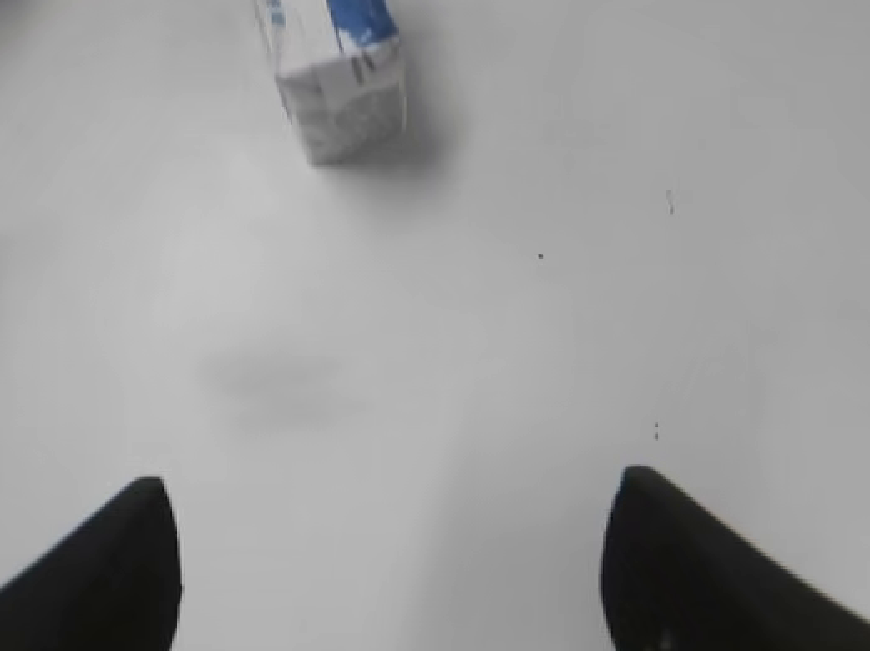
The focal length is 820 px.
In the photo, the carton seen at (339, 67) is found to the left of the gripper.
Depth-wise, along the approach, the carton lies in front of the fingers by 0.134 metres.
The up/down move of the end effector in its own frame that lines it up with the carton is 0.056 metres up.
